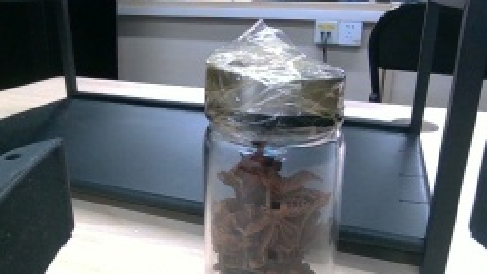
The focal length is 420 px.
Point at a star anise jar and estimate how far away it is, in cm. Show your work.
Pixel: (271, 212)
Edge pixels: (206, 178), (341, 180)
Span in the image = √((341 − 206)² + (180 − 178)²) = 135 px
Actual span ≈ 6.3 cm
Distance = focal length × actual span / span in the image = 420 × 6.3 / 135 = 19.6 cm
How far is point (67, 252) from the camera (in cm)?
27.2
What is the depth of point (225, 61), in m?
0.185
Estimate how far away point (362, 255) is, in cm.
27.3
